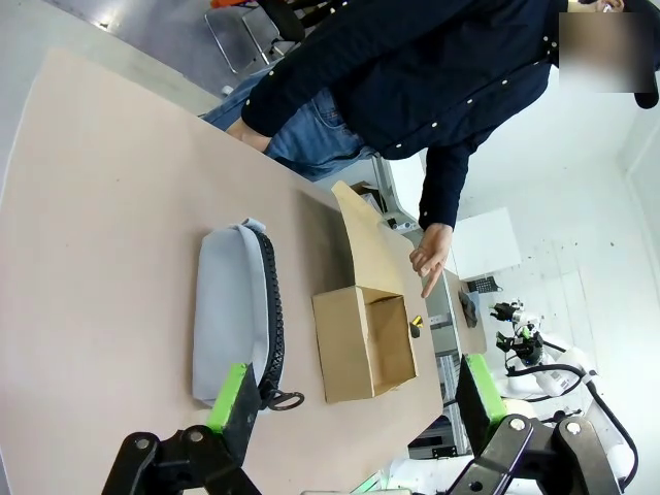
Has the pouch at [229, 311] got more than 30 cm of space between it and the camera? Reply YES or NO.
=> YES
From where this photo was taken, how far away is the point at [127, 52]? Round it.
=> 136 cm
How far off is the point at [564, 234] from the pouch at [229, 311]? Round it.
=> 352 cm
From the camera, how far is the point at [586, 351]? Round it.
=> 275 cm
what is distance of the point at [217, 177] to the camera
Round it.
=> 50 cm
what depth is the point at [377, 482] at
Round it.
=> 90 cm
